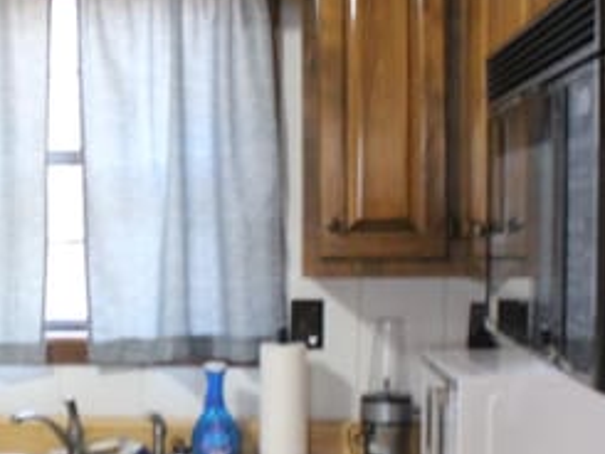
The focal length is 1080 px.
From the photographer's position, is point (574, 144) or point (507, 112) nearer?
point (574, 144)

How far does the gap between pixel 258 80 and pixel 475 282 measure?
719 mm

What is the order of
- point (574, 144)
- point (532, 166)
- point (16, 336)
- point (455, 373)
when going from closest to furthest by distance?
point (574, 144)
point (532, 166)
point (455, 373)
point (16, 336)

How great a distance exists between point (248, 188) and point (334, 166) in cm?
30

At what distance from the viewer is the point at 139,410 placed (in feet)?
8.82

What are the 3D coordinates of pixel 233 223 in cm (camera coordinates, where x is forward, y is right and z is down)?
(265, -17, -1)

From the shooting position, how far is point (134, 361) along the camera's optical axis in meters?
2.64

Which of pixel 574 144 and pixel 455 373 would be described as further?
pixel 455 373

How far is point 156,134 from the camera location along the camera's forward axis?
2628 mm

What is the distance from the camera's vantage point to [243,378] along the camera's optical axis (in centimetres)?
270

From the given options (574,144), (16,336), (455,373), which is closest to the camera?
(574,144)

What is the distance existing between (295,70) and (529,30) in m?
1.35

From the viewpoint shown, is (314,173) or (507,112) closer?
(507,112)

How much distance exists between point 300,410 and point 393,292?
0.41m

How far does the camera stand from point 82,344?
2.67 meters

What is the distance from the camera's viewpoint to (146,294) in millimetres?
2631

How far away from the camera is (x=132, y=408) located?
268 centimetres

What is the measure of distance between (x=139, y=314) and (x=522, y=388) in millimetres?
952

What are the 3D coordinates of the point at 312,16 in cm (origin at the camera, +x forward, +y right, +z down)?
(246, 2, -46)

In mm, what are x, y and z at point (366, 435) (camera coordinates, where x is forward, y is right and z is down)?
(2609, 150, 496)

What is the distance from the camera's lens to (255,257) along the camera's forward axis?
8.75 ft

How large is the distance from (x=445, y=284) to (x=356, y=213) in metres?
0.43

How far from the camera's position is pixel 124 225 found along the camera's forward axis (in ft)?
8.60
